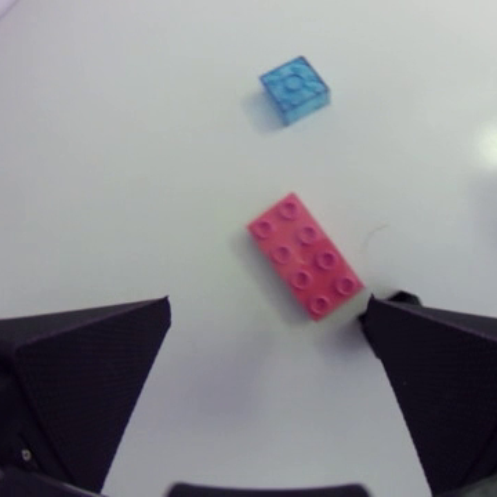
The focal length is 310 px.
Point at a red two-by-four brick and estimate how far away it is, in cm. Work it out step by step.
Position in the image: (305, 256)
Endpoints: (268, 209), (340, 305)
Span in pixels = sqrt((340 - 268)**2 + (305 - 209)**2) = 120 px
True span ~ 6.1 cm
Depth = focal length * true span / span in pixels = 310 * 6.1 / 120 = 15.8 cm
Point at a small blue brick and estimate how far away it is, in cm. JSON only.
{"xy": [296, 91], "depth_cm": 16.8}
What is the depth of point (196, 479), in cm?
16.9
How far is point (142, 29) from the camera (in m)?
0.223
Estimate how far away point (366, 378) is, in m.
0.160
